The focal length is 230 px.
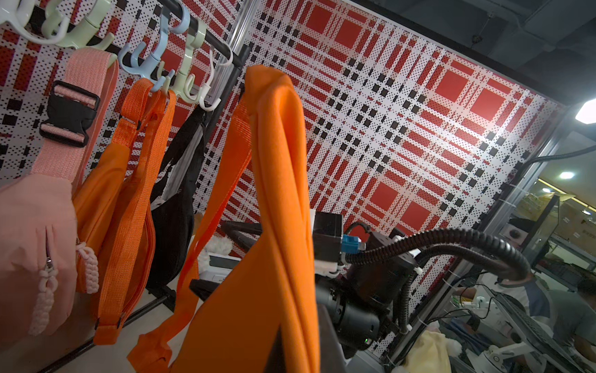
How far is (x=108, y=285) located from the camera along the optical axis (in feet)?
1.206

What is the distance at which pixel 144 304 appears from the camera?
0.556 meters

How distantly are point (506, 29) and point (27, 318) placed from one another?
142.33 inches

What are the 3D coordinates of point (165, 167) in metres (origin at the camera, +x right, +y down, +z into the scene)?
(-0.291, -0.040, 0.520)

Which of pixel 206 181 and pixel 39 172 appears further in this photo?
pixel 206 181

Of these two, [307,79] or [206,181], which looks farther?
[206,181]

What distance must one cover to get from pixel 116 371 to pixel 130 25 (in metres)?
0.692

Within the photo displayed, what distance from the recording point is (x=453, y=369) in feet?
3.544

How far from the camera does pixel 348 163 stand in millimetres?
796

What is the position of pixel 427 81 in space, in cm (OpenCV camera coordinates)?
(40.3, -30.3, 71.3)

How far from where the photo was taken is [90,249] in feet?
1.153

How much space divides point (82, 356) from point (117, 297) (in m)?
0.150

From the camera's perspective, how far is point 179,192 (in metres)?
0.495

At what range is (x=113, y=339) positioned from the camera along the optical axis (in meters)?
0.384

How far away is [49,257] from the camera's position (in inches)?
11.03

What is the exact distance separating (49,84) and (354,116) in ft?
2.538

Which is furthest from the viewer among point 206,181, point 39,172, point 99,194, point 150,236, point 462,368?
point 462,368

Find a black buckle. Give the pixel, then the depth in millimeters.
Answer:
(68,116), 288 millimeters

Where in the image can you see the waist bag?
[16,242]
